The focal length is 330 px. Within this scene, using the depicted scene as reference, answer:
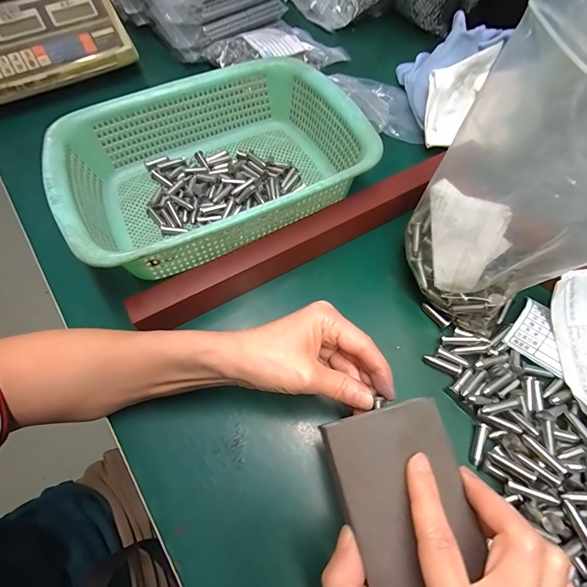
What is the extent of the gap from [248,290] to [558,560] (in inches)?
10.74

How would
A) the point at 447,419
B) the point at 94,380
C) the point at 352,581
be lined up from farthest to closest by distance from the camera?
the point at 447,419 > the point at 94,380 > the point at 352,581

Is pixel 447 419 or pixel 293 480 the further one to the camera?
pixel 447 419

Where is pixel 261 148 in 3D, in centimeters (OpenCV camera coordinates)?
(-4.1, -18.7, 42.4)

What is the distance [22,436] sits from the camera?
18.20 inches

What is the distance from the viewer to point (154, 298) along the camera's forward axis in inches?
11.25

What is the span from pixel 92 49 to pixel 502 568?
0.698 meters

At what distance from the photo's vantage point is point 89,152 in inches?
14.01

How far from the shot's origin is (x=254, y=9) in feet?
1.681

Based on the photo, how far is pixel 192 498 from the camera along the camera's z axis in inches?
9.57

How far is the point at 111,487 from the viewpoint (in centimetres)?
42.1

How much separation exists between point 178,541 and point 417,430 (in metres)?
0.184

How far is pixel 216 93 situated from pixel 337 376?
0.356 meters

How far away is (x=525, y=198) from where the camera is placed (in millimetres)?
198

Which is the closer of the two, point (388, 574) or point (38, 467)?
point (388, 574)

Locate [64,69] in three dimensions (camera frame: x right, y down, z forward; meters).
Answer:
(-0.317, -0.310, 0.455)

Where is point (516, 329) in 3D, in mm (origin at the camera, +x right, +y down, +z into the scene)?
(192, 31, 283)

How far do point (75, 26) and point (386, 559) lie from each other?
0.690m

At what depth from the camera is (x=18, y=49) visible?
0.438 m

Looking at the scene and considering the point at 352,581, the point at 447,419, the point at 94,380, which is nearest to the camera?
the point at 352,581

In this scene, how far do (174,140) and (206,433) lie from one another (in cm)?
34.0

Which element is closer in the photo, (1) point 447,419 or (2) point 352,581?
(2) point 352,581

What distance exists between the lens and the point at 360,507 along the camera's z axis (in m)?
0.178
